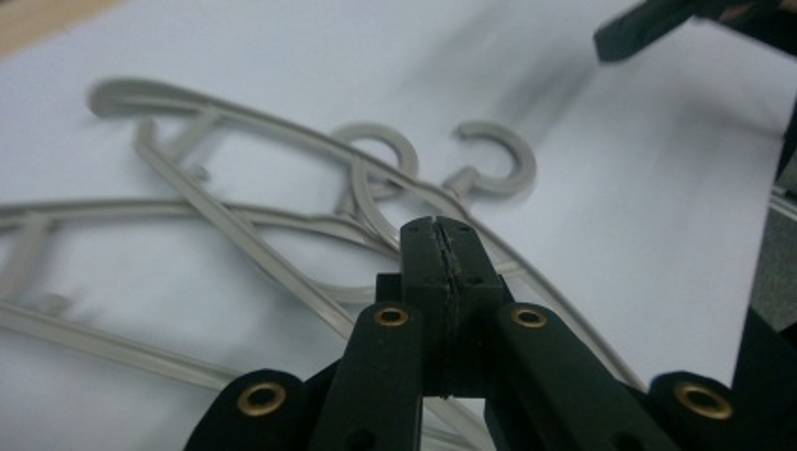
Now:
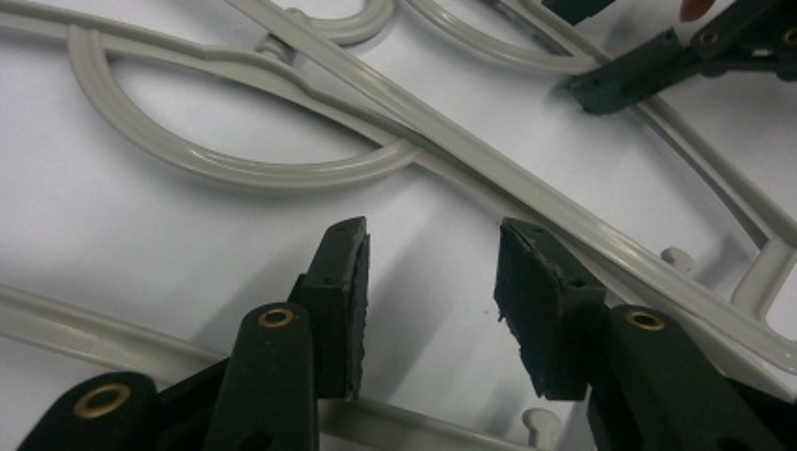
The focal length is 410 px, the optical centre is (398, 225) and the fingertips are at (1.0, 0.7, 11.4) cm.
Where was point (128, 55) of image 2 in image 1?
[264, 223]
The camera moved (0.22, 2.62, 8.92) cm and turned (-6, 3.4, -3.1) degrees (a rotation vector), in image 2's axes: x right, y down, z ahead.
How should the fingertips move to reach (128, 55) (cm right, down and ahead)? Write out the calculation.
In image 1: (264, 223)
Lens distortion: small
Without the rotation = (264, 223) rotated by (6, -3.4, 3.1) degrees = (237, 171)
Disparity in y = 171 - 55 = 116 px
Pixels from centre = 171 - 225 = -54 px
Depth = (focal length · move down - pixels from centre · move ahead) / disparity = (410 · 2.62 - (-54) · 8.92) / 116 = (1074.2 - (-481.68)) / 116 = 1555.88 / 116 = 13.4 cm
Right of the camera ≈ -8.9 cm
Down from the camera ≈ -5.7 cm
From the fingertips = (right, down, depth) - fingertips = (-8.9, -5.7, 13.4) - (1.0, 0.7, 11.4) = (-9.9, -6.4, 2.0) cm
Between the fingers? no
